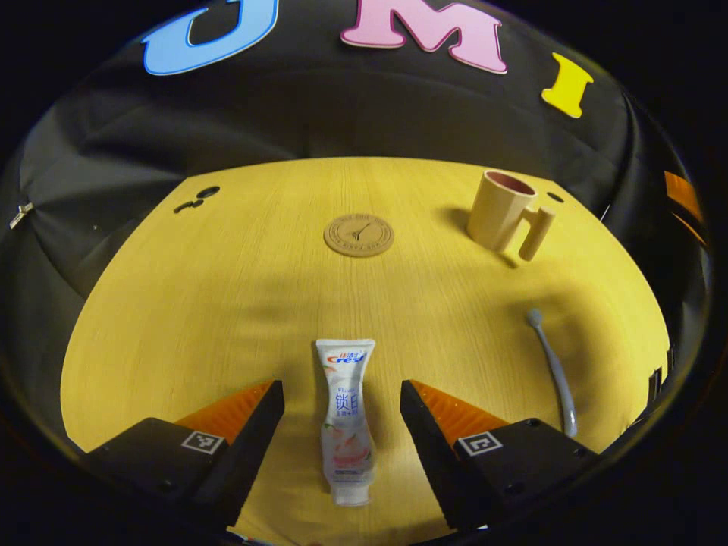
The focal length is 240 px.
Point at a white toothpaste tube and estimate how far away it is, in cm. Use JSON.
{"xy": [346, 438], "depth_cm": 14.0}
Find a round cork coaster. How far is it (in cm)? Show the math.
Pixel: (356, 232)
Edges: (324, 235), (393, 235)
Apparent span = 393 - 324 = 69 px
Physical span ≈ 9.0 cm
Distance = focal length × physical span / apparent span = 240 × 9.0 / 69 = 31.3 cm
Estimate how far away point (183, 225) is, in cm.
33.7
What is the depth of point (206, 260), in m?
0.28
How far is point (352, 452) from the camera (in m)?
0.13
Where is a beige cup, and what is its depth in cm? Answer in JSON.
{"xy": [505, 196], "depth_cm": 22.9}
